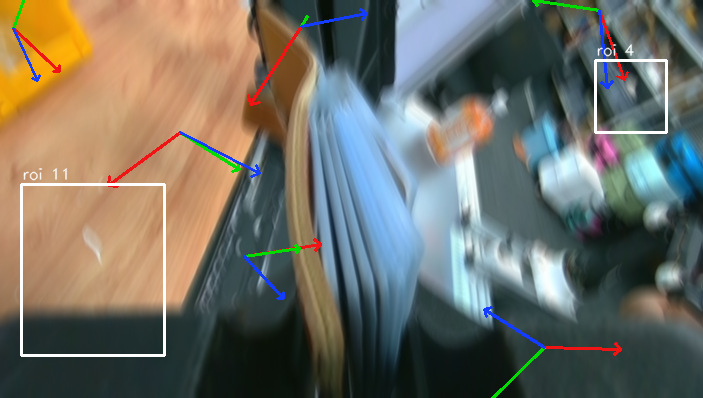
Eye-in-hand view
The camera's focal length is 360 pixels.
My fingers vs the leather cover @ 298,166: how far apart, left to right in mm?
left 12 mm
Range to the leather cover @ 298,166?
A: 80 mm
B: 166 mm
A
